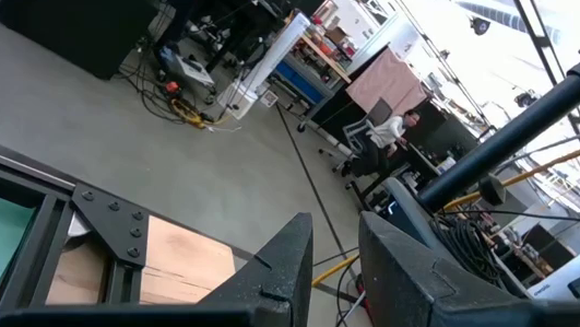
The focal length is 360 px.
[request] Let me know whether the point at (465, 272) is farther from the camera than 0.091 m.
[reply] no
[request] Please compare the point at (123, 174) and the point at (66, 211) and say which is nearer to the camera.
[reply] the point at (66, 211)
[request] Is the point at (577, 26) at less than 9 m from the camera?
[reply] yes
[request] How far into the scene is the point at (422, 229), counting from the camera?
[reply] 0.50 m
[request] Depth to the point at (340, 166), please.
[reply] 4.64 m
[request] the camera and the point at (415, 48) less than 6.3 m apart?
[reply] yes
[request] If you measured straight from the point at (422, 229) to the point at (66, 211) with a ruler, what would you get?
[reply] 0.43 m
